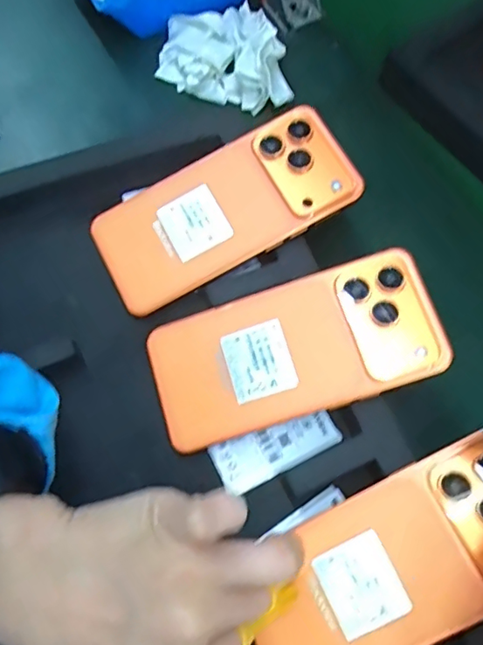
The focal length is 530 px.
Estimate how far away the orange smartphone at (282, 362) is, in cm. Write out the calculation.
Opposite edges: (159, 396), (433, 304)
True size parallel to the image plane ≈ 16.7 cm
Apparent size = √((433 − 159)² + (396 − 304)²) = 289 px
Distance from the camera = focal length × true size / apparent size = 530 × 16.7 / 289 = 30.6 cm
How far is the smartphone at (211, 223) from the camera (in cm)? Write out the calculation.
Opposite edges: (109, 274), (340, 147)
True size parallel to the image plane ≈ 16.7 cm
Apparent size = √((340 − 109)² + (274 − 147)²) = 264 px
Distance from the camera = focal length × true size / apparent size = 530 × 16.7 / 264 = 33.5 cm
